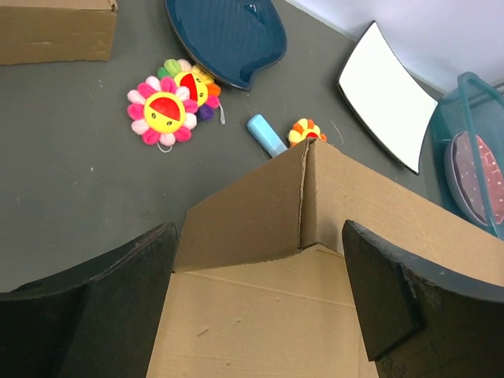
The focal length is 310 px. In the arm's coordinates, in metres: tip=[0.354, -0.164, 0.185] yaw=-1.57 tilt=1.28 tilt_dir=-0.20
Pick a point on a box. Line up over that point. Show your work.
Box: pixel (41, 31)
Spot straight below the gripper: (159, 262)
Gap right in the picture: about -0.125 m
Gap up in the picture: about 0.164 m
Picture right, in the arm's axes = (cos(yaw), sin(yaw)) = (cos(-1.57), sin(-1.57)) = (0.001, -1.000)
Picture up, in the arm's axes = (-sin(yaw), cos(yaw)) = (1.000, 0.001)
Move = gap right * picture right + gap up * picture up = -0.125 * (0.001, -1.000) + 0.164 * (1.000, 0.001) = (0.164, 0.125) m
Goal = tip + move = (0.354, -0.164) + (0.164, 0.125) = (0.518, -0.039) m
Length of the move = sqrt(0.164^2 + 0.125^2) = 0.206 m
Already lined up (within 0.02 m)? 0.206 >= 0.02, so no
